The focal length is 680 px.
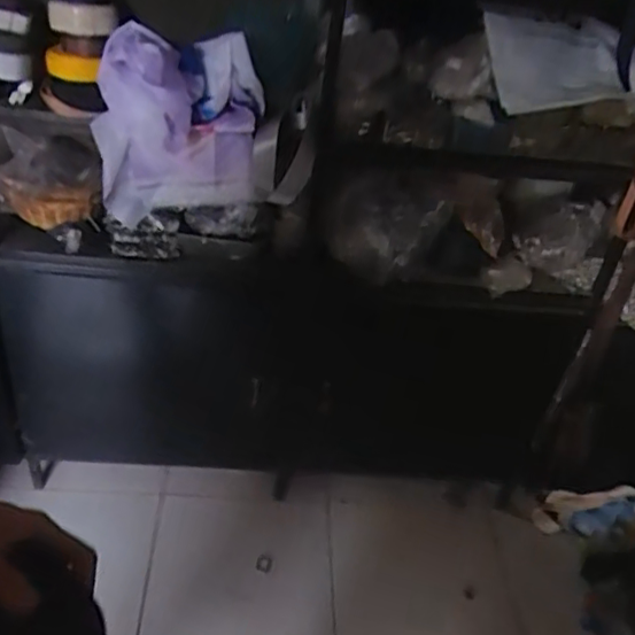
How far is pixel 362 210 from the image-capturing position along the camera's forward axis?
116.6cm

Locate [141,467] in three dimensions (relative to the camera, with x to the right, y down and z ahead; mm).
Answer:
(-397, 340, 1537)

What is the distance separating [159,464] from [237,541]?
0.806 ft

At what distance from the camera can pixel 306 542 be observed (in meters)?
1.542

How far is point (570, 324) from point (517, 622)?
2.121 ft

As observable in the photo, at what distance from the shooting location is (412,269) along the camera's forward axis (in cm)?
126.3

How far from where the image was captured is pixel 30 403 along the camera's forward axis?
4.704 feet

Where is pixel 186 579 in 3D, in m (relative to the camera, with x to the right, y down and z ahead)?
(-0.279, 0.559, 1.454)

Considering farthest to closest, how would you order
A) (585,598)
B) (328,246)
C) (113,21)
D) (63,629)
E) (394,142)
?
(585,598)
(328,246)
(394,142)
(113,21)
(63,629)

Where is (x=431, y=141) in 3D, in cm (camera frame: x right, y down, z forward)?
(17.9, -27.7, 106.9)

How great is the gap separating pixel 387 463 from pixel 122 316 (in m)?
0.685

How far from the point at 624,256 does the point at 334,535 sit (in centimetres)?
85.6

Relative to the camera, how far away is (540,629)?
1437 millimetres

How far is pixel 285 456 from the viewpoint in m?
1.566

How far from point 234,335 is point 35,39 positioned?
65.9cm

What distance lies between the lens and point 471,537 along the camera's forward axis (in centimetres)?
154.6

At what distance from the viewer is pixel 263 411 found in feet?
4.965

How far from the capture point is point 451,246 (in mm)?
1235

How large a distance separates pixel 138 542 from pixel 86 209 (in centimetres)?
72.7

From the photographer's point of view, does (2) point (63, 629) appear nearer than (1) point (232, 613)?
Yes

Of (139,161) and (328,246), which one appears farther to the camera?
(328,246)

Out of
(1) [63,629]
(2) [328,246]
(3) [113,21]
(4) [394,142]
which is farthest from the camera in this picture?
(2) [328,246]

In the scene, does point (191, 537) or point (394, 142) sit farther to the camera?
point (191, 537)
